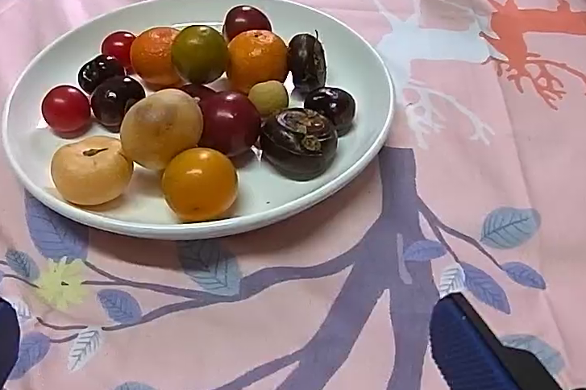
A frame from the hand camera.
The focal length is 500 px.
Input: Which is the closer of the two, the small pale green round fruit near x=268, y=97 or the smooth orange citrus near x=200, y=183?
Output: the smooth orange citrus
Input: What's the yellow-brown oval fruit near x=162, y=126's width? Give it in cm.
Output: ~4.7cm
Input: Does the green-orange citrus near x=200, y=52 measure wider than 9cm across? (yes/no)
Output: no
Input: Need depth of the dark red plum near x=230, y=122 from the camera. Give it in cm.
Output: ~27.8cm
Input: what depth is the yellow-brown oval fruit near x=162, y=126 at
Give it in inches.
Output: ~10.0in
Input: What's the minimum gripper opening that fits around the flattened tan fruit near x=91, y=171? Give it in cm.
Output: ~4.3cm
